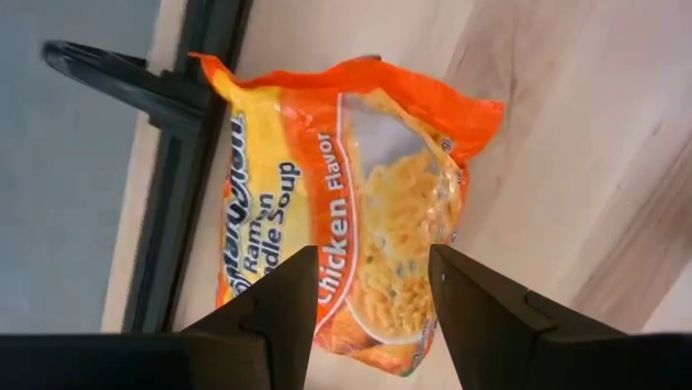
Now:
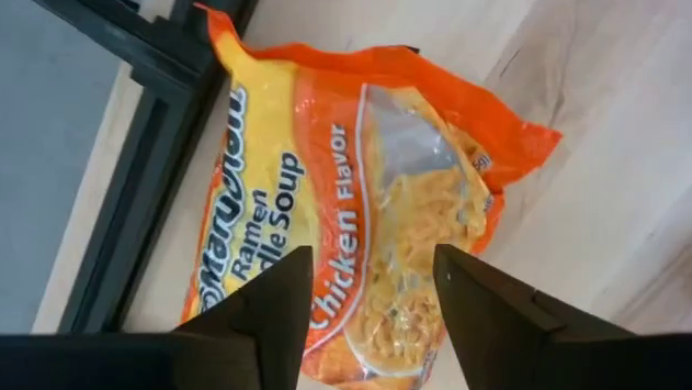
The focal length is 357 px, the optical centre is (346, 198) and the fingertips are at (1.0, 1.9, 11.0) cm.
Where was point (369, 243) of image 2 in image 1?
[359, 226]
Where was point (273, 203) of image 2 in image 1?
[277, 203]
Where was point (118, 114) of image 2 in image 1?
[143, 156]
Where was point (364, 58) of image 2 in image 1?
[336, 73]
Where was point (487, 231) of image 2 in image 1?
[463, 201]
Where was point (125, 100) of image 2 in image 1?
[147, 143]
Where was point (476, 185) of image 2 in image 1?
[447, 163]
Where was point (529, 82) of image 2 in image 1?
[483, 72]
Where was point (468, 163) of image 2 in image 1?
[436, 146]
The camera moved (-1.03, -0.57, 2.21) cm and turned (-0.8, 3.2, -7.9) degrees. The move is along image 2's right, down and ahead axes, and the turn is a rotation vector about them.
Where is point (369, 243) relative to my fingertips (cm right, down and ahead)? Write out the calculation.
Same point in image 1: (359, 226)
Lens distortion: small
With the camera's turn undone = (359, 226) rotated by (0.8, -3.2, 7.9) degrees = (335, 221)
Shift in x = 335 − 369 = -34 px
Pixels from centre = 335 − 346 = -11 px
Depth = (focal length × move right − pixels from centre × move ahead) ÷ shift = (357 × (-1.03) − (-11) × 2.21) ÷ (-34) = (-367.71 − (-24.31)) ÷ (-34) = -343.4 ÷ (-34) = 10.1 cm
Right of the camera = (x − centre x) × depth ÷ focal length = (369 − 346) × 10.1 ÷ 357 = 0.7 cm
Down from the camera = (y − centre y) × depth ÷ focal length = (243 − 198) × 10.1 ÷ 357 = 1.3 cm
From the fingertips = (right, down, depth) − fingertips = (0.7, 1.3, 10.1) − (1.0, 1.9, 11.0) = (-0.3, -0.6, -0.9) cm
Would the fingertips close on that exact spot? yes
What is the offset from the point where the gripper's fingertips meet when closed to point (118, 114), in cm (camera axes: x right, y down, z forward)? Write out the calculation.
Same point in image 1: (143, 156)
Lens distortion: small
With the camera's turn undone = (143, 156) rotated by (0.8, -3.2, 7.9) degrees = (124, 120)
Shift in x = 124 − 118 = 6 px, too small to triangulate
Estimated depth ≈ 13.2 cm
Right of the camera = (x − centre x) × depth ÷ focal length = (118 − 346) × 13.2 ÷ 357 = -8.4 cm
Down from the camera = (y − centre y) × depth ÷ focal length = (114 − 198) × 13.2 ÷ 357 = -3.1 cm
From the fingertips = (right, down, depth) − fingertips = (-8.4, -3.1, 13.2) − (1.0, 1.9, 11.0) = (-9.4, -5.0, 2.2) cm
Would the fingertips close on that exact spot? no
